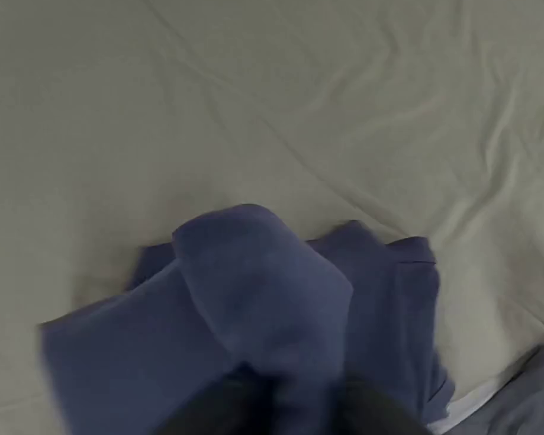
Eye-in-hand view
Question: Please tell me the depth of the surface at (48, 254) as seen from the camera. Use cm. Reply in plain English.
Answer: Somewhere near 22.1 cm.

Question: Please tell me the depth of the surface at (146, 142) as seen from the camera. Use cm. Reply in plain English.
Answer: Somewhere near 26.4 cm.

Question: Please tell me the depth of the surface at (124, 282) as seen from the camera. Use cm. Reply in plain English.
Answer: Somewhere near 21.9 cm.

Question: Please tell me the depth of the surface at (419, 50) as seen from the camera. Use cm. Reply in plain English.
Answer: Somewhere near 34.2 cm.

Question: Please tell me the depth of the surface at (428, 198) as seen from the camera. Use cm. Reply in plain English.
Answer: Somewhere near 26.2 cm.

